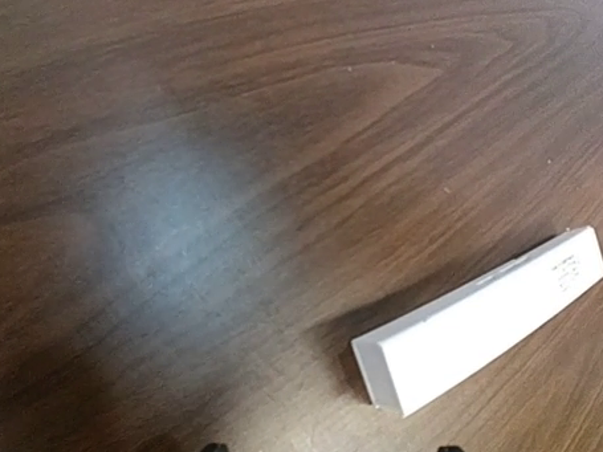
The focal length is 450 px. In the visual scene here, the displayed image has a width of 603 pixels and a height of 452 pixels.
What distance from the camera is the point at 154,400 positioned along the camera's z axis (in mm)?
133

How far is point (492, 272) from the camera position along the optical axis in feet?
0.627

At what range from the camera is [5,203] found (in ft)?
0.416

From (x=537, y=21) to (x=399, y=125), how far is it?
0.184 meters

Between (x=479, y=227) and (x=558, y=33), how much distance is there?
205 mm

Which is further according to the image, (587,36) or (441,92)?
(587,36)

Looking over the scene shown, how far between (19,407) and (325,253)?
12.2 centimetres

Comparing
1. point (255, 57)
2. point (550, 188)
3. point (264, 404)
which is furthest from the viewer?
point (550, 188)

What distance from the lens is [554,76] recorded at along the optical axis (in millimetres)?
265

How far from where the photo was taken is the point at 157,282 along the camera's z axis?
0.466 ft

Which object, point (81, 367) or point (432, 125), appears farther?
point (432, 125)

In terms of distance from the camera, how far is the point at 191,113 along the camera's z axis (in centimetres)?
15.9

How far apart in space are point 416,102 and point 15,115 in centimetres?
17.2

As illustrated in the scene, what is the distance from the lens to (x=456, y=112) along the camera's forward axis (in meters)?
0.213

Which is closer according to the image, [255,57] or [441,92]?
[255,57]

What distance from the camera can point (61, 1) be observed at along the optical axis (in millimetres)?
146

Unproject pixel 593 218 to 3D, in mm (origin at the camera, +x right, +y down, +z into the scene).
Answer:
(190, -6, 248)

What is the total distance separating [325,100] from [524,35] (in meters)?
0.179

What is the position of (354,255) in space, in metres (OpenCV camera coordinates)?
(0.021, 0.011, 0.173)

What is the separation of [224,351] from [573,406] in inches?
7.95

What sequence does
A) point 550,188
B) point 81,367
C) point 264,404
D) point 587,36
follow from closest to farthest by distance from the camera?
point 81,367
point 264,404
point 550,188
point 587,36

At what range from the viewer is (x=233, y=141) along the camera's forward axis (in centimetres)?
16.3

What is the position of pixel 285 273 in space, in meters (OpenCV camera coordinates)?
(-0.006, 0.017, 0.160)
